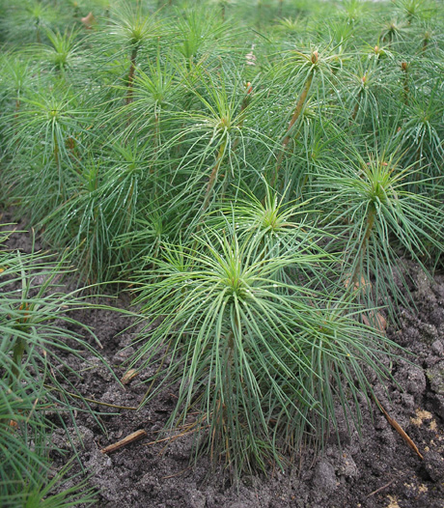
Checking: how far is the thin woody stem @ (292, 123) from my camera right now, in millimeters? around 880 mm
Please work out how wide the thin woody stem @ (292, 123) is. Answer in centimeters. around 0.5 cm
